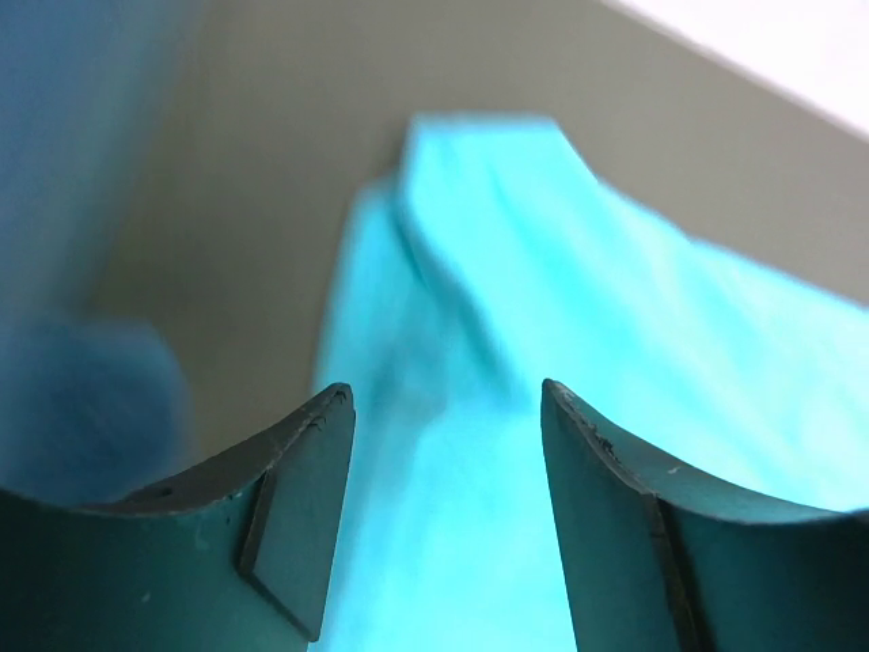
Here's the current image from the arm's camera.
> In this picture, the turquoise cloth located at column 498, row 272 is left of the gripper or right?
right
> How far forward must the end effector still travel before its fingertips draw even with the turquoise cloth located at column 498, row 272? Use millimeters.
65
